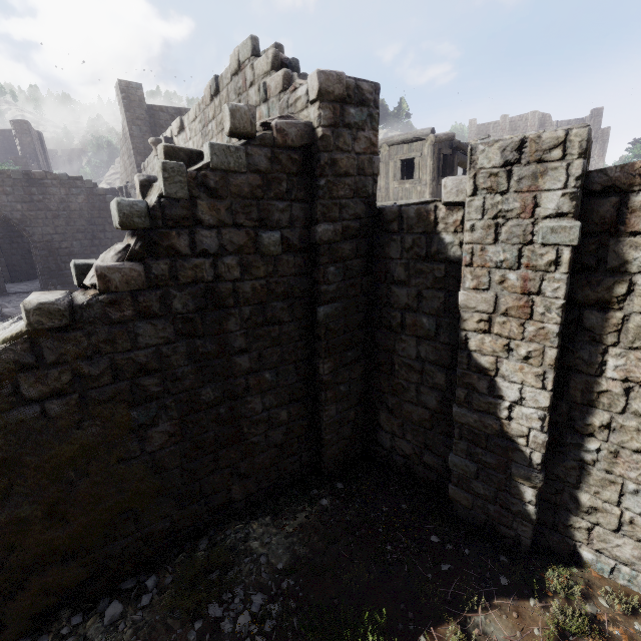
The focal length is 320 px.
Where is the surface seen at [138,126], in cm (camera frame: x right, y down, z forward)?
(-1115, -1189, 1966)

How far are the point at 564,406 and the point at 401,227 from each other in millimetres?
3786

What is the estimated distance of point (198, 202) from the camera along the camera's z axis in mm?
4570

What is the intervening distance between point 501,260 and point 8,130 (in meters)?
54.8

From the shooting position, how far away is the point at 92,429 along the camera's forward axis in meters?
4.40

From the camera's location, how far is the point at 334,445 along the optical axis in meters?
6.88

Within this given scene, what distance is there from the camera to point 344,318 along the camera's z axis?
6230 millimetres

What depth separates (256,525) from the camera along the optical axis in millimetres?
5926

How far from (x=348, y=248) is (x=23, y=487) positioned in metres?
5.78

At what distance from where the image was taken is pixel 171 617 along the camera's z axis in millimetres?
4527

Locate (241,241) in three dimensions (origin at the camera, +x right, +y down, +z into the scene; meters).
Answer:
(-1.24, -1.24, 5.04)

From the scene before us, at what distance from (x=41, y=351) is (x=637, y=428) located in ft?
25.3

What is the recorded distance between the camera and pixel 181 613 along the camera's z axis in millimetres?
4547

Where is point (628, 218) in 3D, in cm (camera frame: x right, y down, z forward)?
(370, -122, 385)

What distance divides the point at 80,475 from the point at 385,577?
4.77 metres

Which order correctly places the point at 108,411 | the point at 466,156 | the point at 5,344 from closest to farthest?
the point at 5,344, the point at 108,411, the point at 466,156

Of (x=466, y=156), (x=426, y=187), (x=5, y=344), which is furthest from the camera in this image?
(x=466, y=156)

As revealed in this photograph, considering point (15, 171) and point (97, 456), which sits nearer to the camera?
point (97, 456)

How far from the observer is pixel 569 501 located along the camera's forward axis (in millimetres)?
5043

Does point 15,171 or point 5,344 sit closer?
point 5,344

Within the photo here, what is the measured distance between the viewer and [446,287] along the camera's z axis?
5473mm

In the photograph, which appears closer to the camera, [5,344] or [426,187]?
[5,344]

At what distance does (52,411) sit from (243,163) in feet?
13.9
